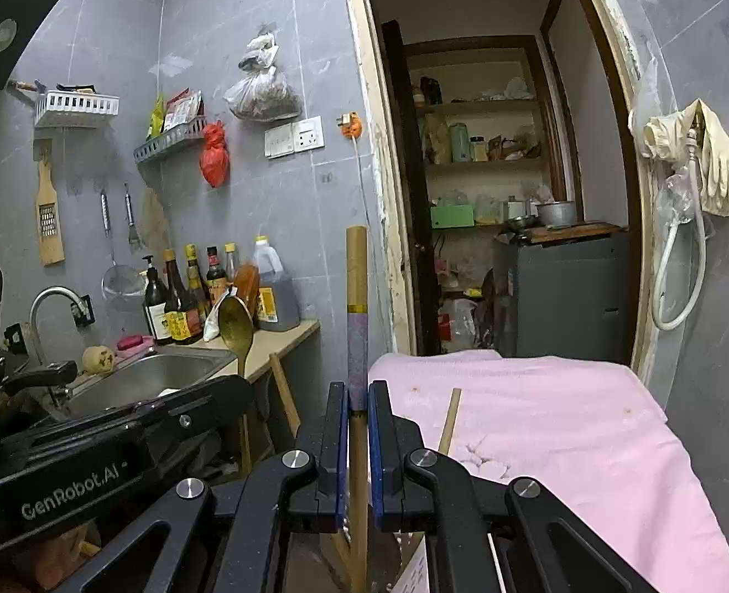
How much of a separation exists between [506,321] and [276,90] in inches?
46.86

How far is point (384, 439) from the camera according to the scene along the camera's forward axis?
0.086m

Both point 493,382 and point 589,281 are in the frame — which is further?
point 589,281

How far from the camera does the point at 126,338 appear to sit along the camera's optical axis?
32.83 inches

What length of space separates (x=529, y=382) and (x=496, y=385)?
0.178 ft

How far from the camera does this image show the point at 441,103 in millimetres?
1819

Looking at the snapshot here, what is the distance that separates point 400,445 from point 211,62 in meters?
1.183

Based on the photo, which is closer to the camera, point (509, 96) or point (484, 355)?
point (484, 355)

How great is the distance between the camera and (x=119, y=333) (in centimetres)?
80.9

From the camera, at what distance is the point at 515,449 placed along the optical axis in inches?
13.84

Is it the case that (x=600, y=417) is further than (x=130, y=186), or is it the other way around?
(x=130, y=186)

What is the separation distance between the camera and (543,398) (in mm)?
432

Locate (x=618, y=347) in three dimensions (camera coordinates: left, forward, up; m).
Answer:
(-0.986, 1.035, -0.187)

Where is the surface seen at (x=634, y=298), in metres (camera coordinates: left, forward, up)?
(-0.775, 0.749, 0.000)

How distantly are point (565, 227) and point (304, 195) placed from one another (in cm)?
95.4

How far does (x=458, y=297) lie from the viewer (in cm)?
196.7

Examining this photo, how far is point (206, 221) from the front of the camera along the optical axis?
960mm

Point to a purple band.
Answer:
[358,320]
